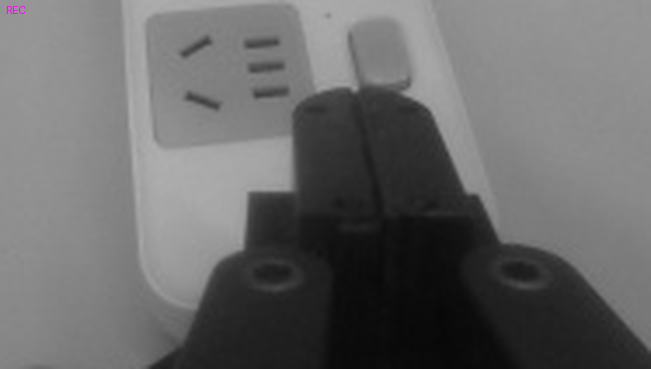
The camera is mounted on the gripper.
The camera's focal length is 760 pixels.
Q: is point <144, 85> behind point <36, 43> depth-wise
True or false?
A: False.
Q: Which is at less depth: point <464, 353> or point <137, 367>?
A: Should be point <464, 353>.
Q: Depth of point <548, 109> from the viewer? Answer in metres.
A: 0.201m, roughly.
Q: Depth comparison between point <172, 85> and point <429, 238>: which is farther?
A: Point <172, 85>.
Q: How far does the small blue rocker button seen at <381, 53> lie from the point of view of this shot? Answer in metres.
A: I'd estimate 0.164m.
